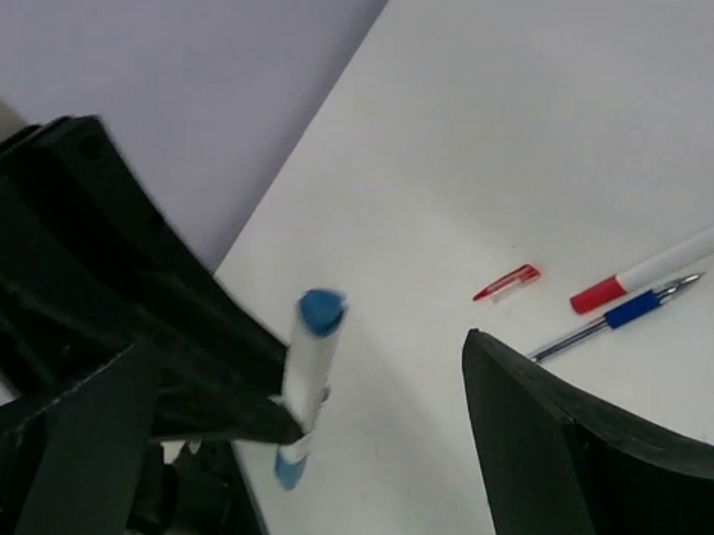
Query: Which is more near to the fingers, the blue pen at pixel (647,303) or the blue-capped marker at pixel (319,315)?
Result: The closer one is the blue-capped marker.
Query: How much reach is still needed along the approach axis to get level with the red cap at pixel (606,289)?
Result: Estimated 12.7 centimetres.
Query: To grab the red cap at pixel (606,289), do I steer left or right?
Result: That's right.
